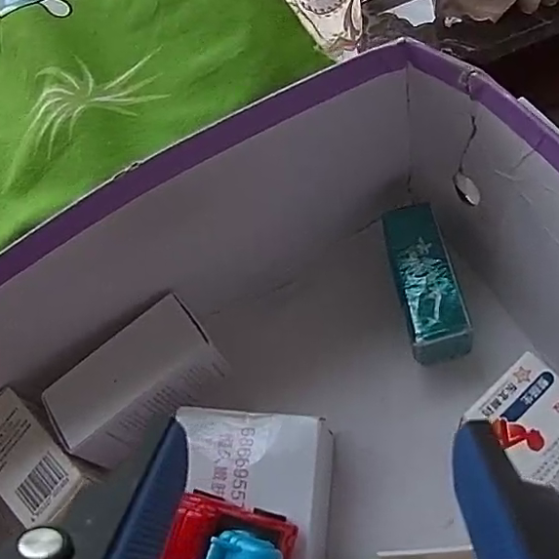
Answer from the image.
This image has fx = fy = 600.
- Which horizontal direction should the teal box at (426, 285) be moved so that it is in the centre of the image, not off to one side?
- Left.
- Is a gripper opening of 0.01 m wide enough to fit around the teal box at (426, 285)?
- No.
